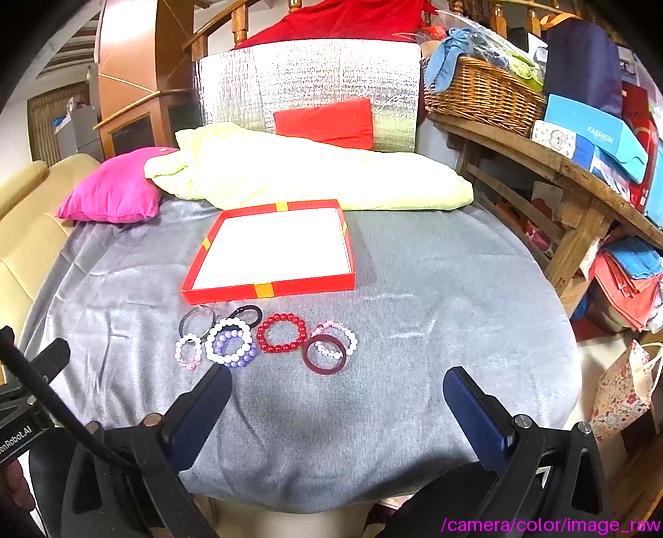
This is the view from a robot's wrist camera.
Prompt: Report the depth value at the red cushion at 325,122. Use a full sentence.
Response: The depth of the red cushion at 325,122 is 0.886 meters.

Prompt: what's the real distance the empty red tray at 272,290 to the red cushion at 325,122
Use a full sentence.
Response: Taking depth into account, the empty red tray at 272,290 and the red cushion at 325,122 are 0.879 meters apart.

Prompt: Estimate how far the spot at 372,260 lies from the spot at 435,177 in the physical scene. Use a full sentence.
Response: The direct distance between the spot at 435,177 and the spot at 372,260 works out to 0.296 meters.

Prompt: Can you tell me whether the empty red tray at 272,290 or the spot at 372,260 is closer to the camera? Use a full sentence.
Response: Of the empty red tray at 272,290 and the spot at 372,260, the shallower in depth is the empty red tray at 272,290.

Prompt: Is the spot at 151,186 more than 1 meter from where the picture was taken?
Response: No

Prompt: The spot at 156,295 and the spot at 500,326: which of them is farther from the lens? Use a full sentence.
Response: From the camera's viewpoint, the farther of the spot at 156,295 and the spot at 500,326 is the spot at 156,295.

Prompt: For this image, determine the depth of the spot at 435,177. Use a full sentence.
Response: Seen from the camera, the spot at 435,177 lies at a depth of 0.527 meters.

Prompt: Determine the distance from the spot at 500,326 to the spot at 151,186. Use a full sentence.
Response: The distance of the spot at 500,326 from the spot at 151,186 is about 0.884 meters.

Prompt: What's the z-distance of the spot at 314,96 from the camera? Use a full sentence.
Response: In camera coordinates, the spot at 314,96 has a depth of 0.858 meters.

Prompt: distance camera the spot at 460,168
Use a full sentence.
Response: The camera depth at the spot at 460,168 is 1.019 meters.

